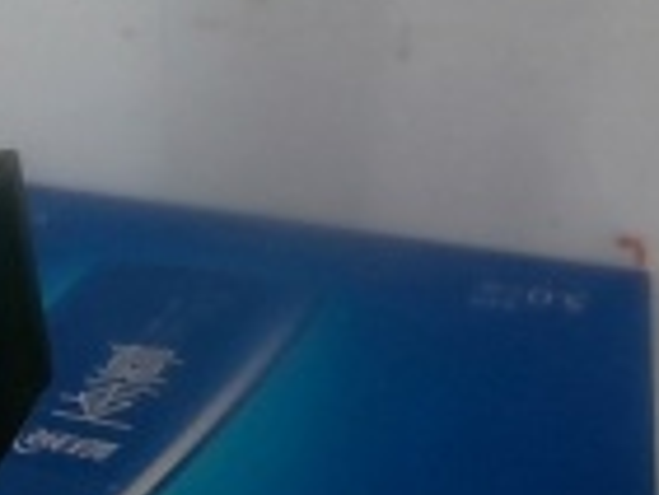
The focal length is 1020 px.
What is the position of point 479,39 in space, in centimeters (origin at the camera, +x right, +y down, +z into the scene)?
(4.5, -6.2, 29.4)

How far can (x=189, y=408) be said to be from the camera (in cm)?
23.8

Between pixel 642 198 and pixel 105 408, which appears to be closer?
pixel 105 408

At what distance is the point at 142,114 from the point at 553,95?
13.3cm

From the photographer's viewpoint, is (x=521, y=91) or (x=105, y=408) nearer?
(x=105, y=408)

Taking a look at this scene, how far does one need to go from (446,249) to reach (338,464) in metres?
0.114

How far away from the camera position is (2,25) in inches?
13.17

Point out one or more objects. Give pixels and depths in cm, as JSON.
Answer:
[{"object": "open blue cardboard box", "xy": [380, 455], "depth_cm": 22.4}]

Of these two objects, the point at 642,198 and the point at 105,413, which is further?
the point at 642,198

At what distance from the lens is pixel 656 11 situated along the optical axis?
0.277 meters

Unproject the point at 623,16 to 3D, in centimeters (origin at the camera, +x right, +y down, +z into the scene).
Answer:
(8.5, -6.6, 28.0)

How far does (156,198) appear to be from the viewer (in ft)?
1.135

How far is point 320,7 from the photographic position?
303 mm

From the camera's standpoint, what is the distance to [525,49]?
0.957 feet

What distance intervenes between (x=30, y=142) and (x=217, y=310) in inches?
4.40

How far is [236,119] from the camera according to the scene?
32.6cm

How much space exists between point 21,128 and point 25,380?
270mm

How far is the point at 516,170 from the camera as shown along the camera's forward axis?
308 mm
